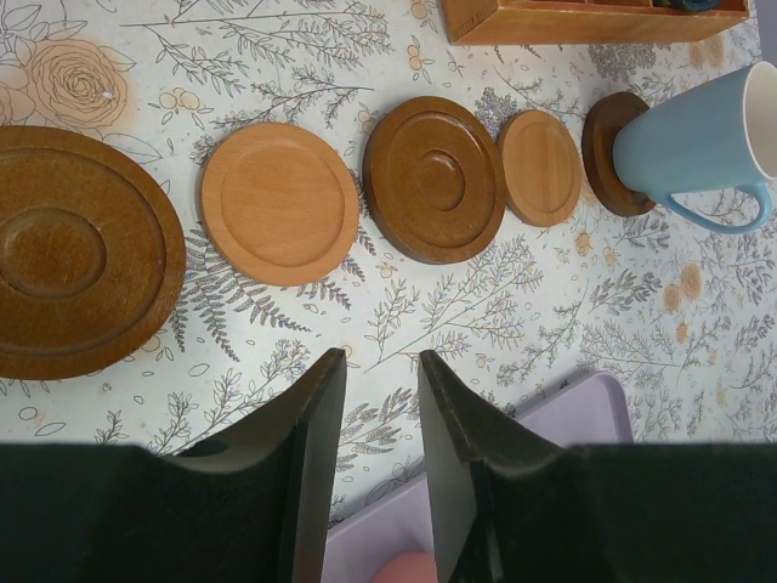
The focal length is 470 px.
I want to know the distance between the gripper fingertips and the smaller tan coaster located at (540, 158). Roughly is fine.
The gap between the jaw tips and the smaller tan coaster located at (540, 158) is about 28 centimetres.
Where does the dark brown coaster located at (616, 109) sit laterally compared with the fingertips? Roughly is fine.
The lateral move that lines the hand up with the dark brown coaster located at (616, 109) is 20 centimetres to the right.
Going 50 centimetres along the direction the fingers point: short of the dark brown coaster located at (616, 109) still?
no
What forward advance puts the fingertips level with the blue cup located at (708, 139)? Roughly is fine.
The axial distance from the jaws to the blue cup located at (708, 139) is 22 centimetres.
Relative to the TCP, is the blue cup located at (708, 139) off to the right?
yes
